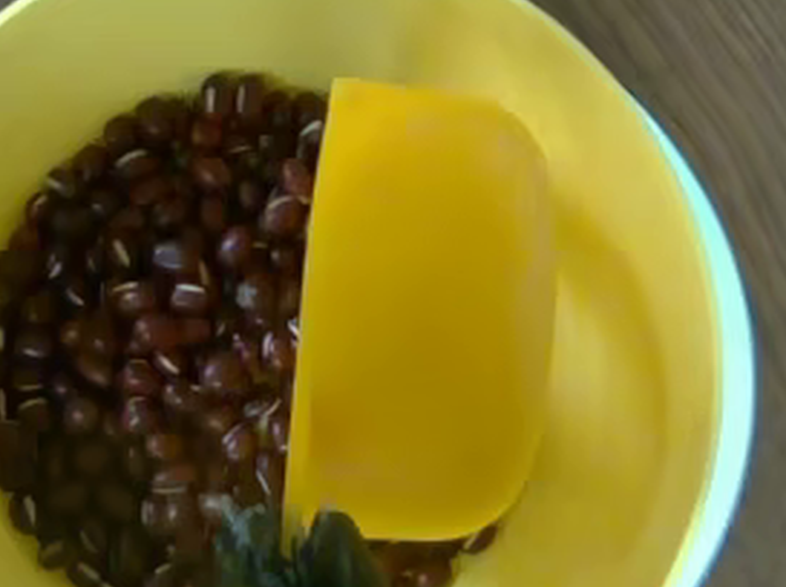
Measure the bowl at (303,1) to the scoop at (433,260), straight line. around 5.9 cm
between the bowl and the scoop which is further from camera the bowl
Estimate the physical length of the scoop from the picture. around 5.4 cm
